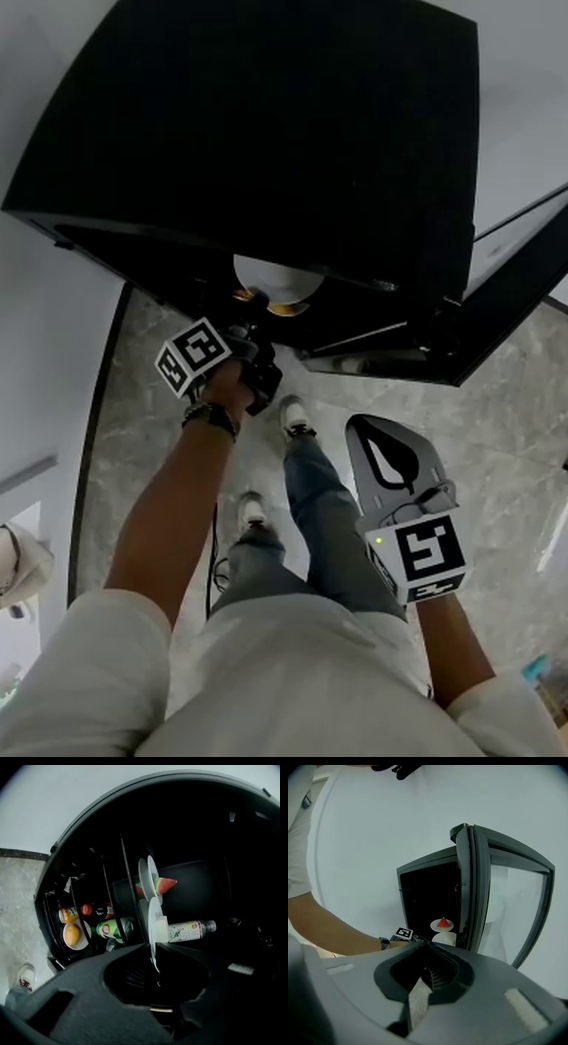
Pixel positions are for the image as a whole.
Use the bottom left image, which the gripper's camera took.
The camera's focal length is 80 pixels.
Q1. Depth reading at the watermelon slice located at (166, 883) in m?
A1. 0.202

Q2. I'd like to know which is nearer the camera: the green can located at (110, 927) or pixel (175, 895).
A2. green can located at (110, 927)

Q3. nearer the camera? pixel (180, 908) or pixel (154, 870)
A3. pixel (154, 870)

Q4. depth from camera for pixel (194, 882)
Measure in m.
A4. 0.290

Q5. Who's farther from the camera here, pixel (127, 927) or pixel (112, 903)?
A5. pixel (127, 927)

Q6. Tell me the distance from the camera to pixel (191, 872). Measure in m.
A6. 0.291

